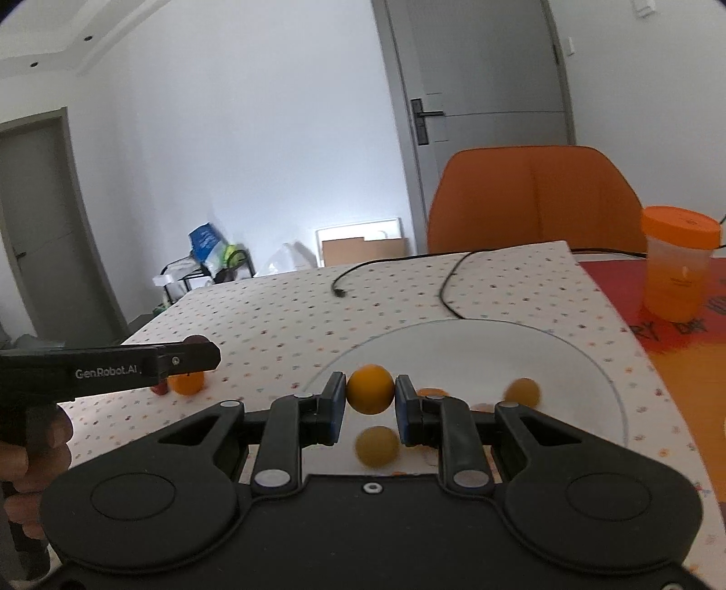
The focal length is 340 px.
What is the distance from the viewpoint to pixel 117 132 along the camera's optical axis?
168.2cm

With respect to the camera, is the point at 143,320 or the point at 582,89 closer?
the point at 582,89

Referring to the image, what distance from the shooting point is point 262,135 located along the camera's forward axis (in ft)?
5.266

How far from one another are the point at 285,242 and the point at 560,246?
164.0 cm

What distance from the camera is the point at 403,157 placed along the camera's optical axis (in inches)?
60.40

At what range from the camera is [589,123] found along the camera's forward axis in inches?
43.30

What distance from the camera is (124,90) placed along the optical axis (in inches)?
60.20

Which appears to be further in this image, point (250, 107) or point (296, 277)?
point (250, 107)

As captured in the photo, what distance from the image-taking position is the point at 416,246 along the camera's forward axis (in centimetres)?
173.2

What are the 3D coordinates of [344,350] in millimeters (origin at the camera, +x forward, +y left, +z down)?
(334, 30, 48)

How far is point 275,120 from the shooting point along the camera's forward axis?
1.555 metres

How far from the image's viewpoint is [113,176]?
6.032 feet

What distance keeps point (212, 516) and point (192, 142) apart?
2187mm

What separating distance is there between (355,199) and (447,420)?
5.599 feet

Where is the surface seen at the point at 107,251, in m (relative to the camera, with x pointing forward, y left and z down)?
(2.146, 2.207, -0.414)

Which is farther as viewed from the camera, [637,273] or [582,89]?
[582,89]

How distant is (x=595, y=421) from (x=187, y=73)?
231.1 centimetres

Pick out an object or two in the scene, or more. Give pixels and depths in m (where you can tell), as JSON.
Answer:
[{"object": "orange-lidded cup", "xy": [679, 268]}, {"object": "white plate", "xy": [567, 363], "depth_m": 0.206}, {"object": "small orange fruit", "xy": [370, 390], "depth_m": 0.128}]
